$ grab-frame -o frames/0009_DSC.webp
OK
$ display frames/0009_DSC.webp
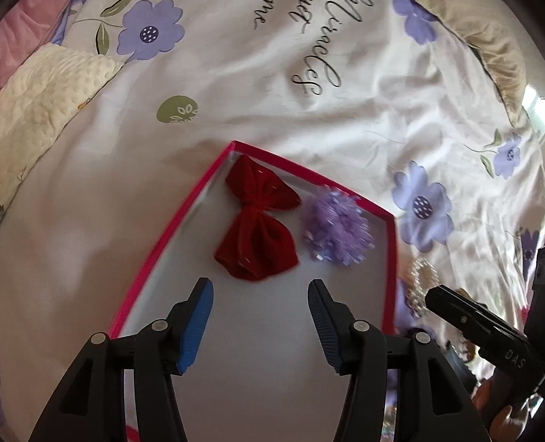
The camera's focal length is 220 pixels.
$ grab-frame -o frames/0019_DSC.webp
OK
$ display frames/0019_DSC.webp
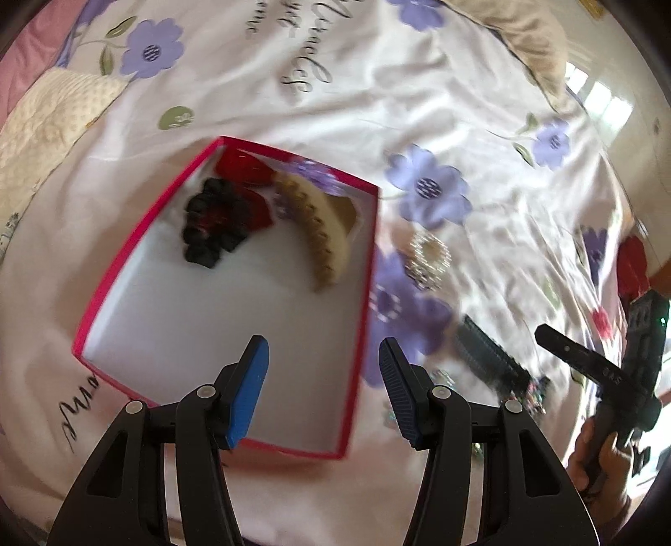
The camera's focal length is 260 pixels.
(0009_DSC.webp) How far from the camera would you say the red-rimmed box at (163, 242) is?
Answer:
It's 154 mm away.
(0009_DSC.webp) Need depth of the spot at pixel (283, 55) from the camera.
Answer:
269 mm or so.
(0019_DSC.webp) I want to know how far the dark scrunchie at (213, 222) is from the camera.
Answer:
Depth: 213 mm.
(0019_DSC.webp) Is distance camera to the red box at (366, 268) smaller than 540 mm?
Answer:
Yes.
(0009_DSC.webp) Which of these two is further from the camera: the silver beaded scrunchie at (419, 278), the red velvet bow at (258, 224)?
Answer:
The silver beaded scrunchie, I'd say.
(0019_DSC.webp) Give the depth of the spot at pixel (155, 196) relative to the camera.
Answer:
Estimated at 232 mm.
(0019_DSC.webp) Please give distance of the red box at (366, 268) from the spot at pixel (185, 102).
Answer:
Somewhere around 363 mm.
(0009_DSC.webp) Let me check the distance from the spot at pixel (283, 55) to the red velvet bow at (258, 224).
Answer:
I get 269 mm.
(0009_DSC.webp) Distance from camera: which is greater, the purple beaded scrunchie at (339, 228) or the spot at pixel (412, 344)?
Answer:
Looks like the purple beaded scrunchie at (339, 228).
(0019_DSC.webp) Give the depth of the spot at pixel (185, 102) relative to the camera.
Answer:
Roughly 289 mm.
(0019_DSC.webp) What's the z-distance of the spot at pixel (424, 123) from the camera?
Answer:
It's 383 mm away.
